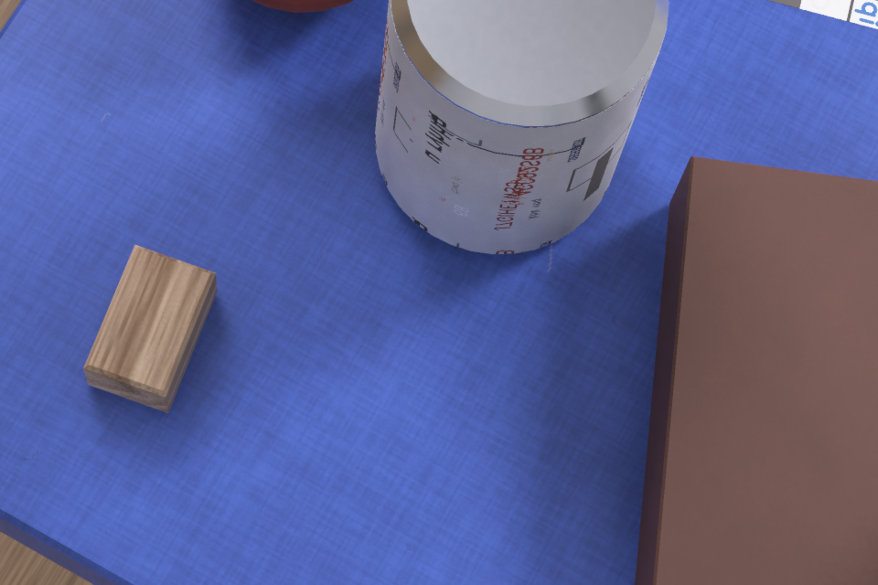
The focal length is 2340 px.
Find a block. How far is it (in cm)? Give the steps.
Pixel: (151, 328)
Edges: (123, 395), (178, 260)
Span in pixels = √((178 − 123)² + (395 − 260)²) = 146 px
True span ≈ 4.2 cm
Distance from the camera = focal length × true span / span in pixels = 2340 × 4.2 / 146 = 67.3 cm
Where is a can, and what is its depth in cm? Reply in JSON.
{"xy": [509, 112], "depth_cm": 60.4}
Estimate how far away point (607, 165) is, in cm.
66.8
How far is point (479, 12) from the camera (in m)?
0.611
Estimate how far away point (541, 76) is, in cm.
60.6
